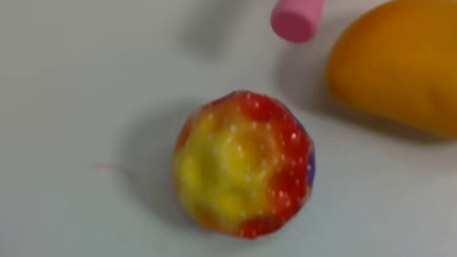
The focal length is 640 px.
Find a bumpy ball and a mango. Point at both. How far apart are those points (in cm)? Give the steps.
Bumpy ball: pixel (241, 164), depth ~ 25.7 cm
Mango: pixel (441, 69), depth ~ 26.0 cm
Gap across the image ~ 8.9 cm
Depth gap = 26.0 - 25.7 = 0.3 cm
Distance = sqrt(gap across the image**2 + depth gap**2) = sqrt(8.9**2 + 0.3**2) = 8.9 cm
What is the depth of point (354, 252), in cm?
29.5
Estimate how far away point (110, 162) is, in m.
0.309
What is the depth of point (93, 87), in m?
0.317
